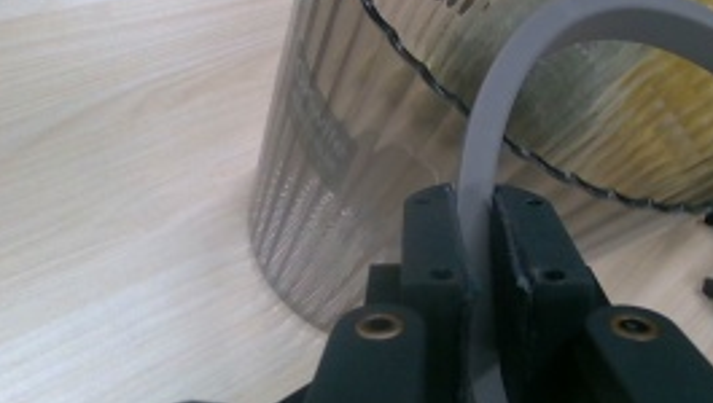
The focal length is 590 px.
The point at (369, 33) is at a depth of 0.161 m.
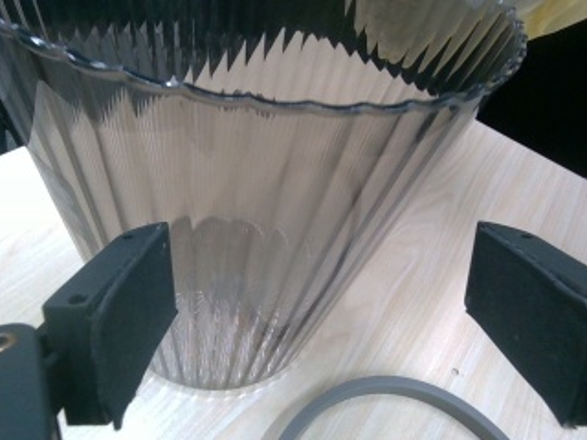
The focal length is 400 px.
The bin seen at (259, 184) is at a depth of 0.105 m.
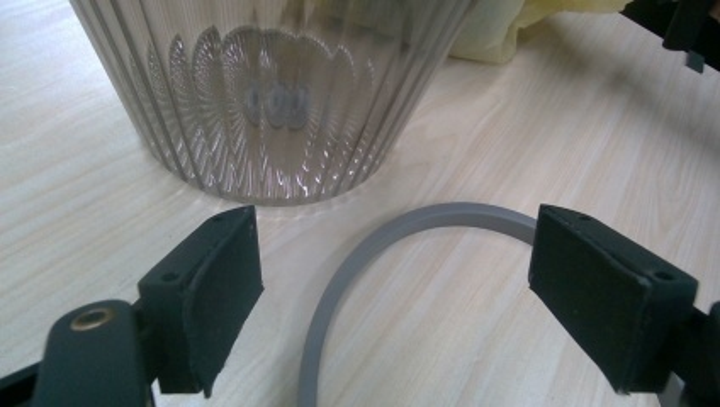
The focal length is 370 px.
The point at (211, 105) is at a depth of 0.143 m.
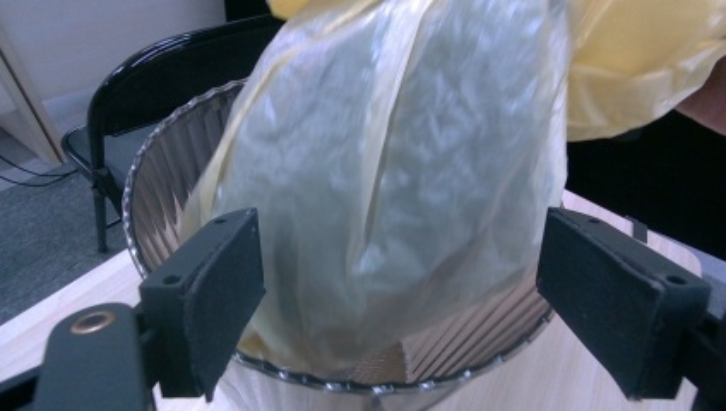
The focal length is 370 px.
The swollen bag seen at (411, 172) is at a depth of 0.112 m.
